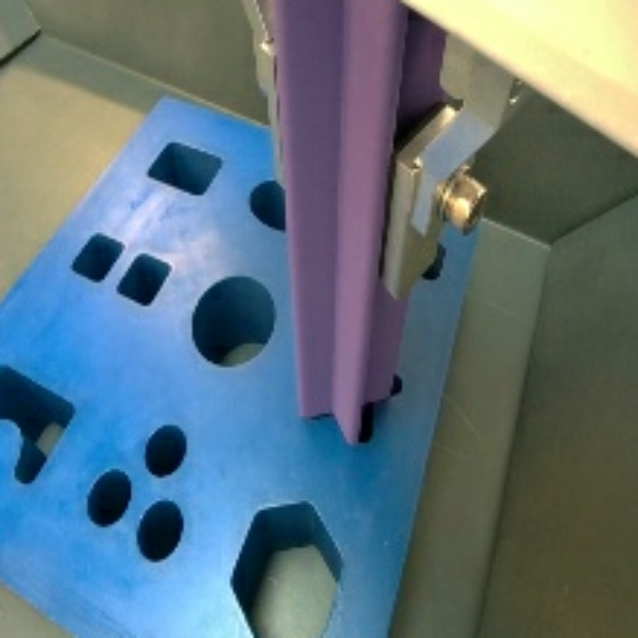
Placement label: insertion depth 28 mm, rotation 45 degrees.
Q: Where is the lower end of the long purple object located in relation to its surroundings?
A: The lower end of the purple object is at an opening in the blue board.
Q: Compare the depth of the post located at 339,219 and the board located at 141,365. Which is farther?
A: The board.
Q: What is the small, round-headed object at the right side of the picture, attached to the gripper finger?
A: A metal bolt or screw
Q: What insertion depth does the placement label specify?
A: 28 mm
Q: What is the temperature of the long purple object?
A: The temperature of the purple object cannot be determined from the photo.
